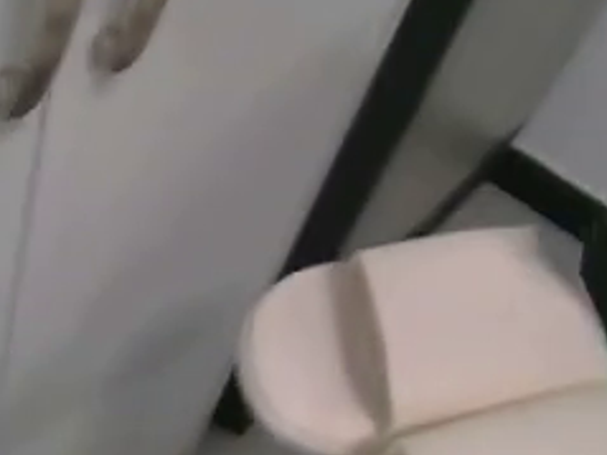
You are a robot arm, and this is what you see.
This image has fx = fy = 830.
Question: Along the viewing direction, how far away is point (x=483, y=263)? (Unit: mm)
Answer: ~336 mm.

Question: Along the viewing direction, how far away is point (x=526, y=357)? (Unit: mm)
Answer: ~309 mm.

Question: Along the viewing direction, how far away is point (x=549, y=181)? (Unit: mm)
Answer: ~1518 mm.

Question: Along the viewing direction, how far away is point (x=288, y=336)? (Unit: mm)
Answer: ~323 mm.

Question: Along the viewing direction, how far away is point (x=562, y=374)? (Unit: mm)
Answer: ~307 mm.

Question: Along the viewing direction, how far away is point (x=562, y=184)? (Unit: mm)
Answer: ~1502 mm.

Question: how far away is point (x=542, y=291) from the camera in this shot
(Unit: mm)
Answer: ~327 mm.

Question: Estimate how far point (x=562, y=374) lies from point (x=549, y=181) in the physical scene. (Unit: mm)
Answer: ~1263 mm.

